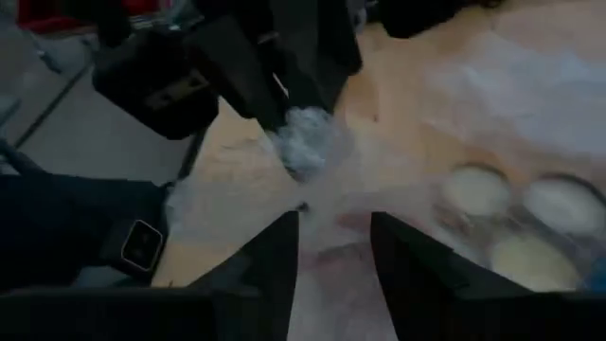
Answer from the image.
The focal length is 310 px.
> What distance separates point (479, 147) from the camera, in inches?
I'd estimate 13.2 in.
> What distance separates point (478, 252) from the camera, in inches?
I'd estimate 9.7 in.
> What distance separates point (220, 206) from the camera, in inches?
I'd estimate 14.4 in.
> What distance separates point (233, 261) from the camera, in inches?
I'd estimate 2.6 in.
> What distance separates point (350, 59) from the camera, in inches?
I'd estimate 6.3 in.
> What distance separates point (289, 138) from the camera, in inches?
I'd estimate 4.8 in.
